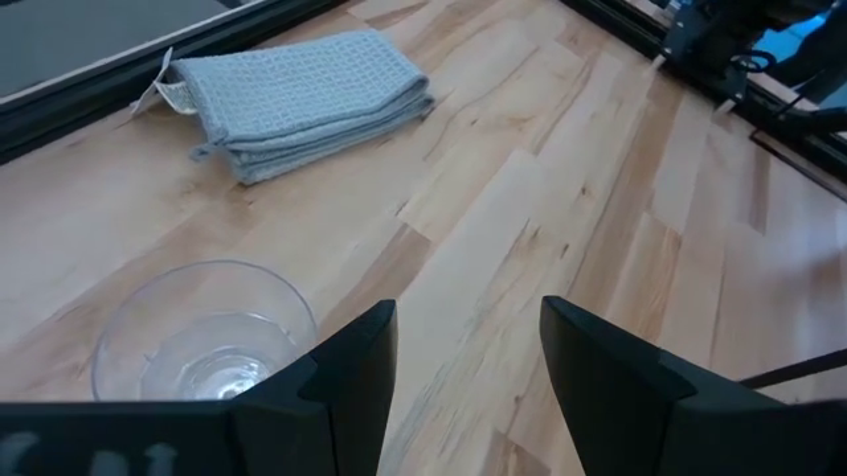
[request] Say how the jaws should travel, in their own frame, to arrive at the cloth at <298, 98>. No need to be exact. Answer in a sentence.
[reply] That's 11 cm left, 5 cm up and 24 cm forward.
